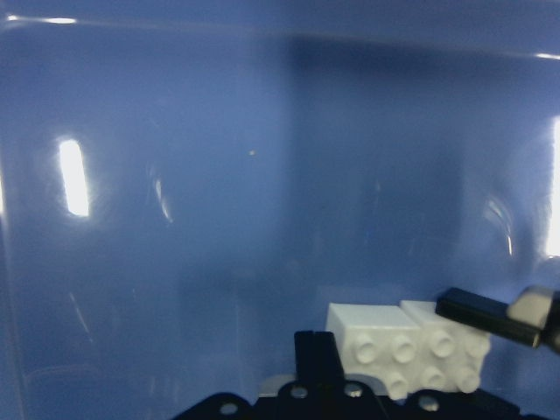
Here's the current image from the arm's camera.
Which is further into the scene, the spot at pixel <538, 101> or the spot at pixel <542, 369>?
spot at pixel <542, 369>
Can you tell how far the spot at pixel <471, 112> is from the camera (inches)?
6.5
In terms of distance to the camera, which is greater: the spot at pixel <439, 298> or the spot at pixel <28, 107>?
spot at pixel <439, 298>
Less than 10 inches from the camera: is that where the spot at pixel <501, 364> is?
yes
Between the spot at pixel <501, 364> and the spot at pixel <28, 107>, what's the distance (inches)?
9.1
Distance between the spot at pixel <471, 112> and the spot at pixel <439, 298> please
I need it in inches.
3.0
